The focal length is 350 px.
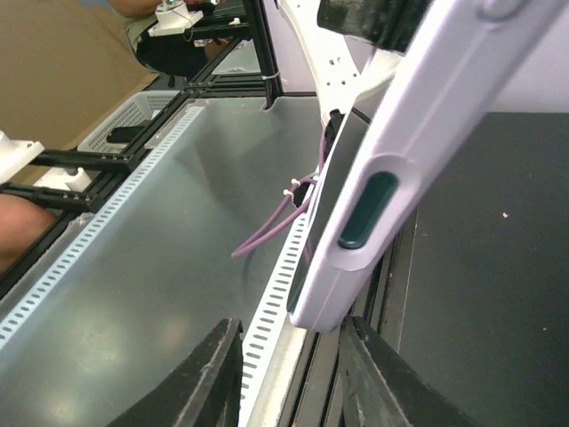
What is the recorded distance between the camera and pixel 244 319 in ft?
1.418

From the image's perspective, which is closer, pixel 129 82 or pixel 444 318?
pixel 444 318

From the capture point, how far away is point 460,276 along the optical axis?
41.3cm

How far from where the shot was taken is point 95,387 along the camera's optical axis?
1.350 feet

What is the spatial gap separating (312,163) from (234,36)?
77.9cm

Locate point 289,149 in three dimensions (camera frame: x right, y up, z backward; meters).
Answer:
(0.016, 0.121, -0.654)

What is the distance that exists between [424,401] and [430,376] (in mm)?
346

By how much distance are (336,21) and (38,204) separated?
751 millimetres

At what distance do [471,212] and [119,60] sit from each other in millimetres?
3518

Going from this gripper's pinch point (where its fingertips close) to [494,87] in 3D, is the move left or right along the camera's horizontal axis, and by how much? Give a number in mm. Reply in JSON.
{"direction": "right", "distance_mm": 26}

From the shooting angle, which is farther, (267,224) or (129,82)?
(129,82)

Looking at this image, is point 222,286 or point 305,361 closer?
point 305,361

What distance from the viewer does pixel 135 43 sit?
149.1 centimetres

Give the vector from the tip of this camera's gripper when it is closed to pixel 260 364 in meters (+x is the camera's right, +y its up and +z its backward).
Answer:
(-0.026, -0.135, -0.295)

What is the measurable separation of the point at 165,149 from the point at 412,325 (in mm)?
593

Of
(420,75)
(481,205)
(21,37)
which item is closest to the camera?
(420,75)

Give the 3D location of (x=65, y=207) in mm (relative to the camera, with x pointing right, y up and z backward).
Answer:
(-414, 13, -662)

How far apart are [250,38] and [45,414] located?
107.6 cm

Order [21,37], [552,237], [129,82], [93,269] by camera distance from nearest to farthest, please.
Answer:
[552,237], [93,269], [21,37], [129,82]

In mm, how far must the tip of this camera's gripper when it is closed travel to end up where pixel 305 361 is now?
316

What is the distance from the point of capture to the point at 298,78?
0.772 m

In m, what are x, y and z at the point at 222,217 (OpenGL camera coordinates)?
(-0.094, -0.005, -0.566)

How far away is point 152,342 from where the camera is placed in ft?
1.433

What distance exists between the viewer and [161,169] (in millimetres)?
698

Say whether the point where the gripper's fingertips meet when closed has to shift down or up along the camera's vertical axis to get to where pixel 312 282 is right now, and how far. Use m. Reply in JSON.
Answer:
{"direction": "up", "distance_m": 0.018}

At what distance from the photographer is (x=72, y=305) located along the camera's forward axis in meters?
0.504

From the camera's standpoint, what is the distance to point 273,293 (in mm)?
450
